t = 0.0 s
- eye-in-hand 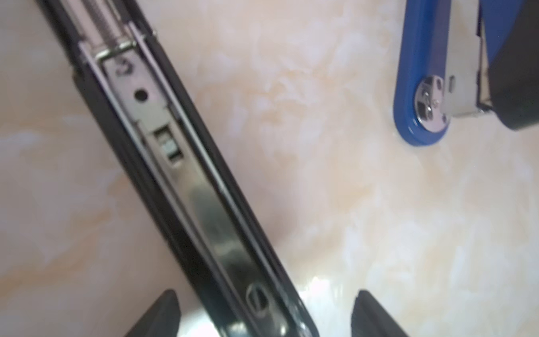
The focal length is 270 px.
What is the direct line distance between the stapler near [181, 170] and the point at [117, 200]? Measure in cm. 3.5
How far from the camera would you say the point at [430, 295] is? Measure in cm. 16.5
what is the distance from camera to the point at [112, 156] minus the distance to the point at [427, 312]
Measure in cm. -6.6
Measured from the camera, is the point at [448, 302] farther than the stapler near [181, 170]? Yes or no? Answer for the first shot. Yes.
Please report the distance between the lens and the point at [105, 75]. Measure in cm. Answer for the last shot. 7.4
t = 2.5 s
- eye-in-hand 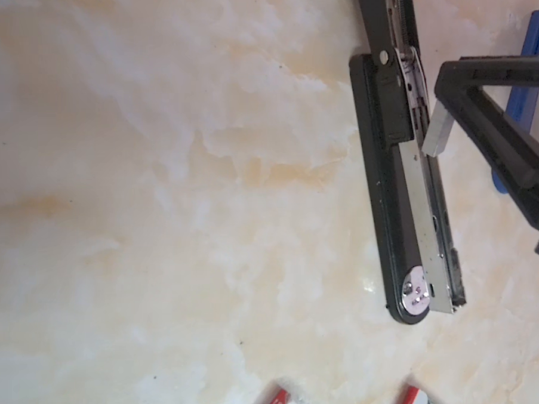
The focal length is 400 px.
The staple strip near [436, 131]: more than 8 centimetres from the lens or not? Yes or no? Yes.
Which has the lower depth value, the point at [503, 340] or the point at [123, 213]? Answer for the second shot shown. point at [123, 213]
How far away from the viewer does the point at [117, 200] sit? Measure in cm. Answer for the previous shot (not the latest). 10.0
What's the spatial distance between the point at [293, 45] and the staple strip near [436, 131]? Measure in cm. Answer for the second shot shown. 8.2
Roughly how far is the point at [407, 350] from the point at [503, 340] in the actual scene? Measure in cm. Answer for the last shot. 11.7
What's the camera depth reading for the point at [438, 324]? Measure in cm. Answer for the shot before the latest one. 16.8
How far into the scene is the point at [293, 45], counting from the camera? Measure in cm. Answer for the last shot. 20.3
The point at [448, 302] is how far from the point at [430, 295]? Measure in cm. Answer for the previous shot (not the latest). 1.7
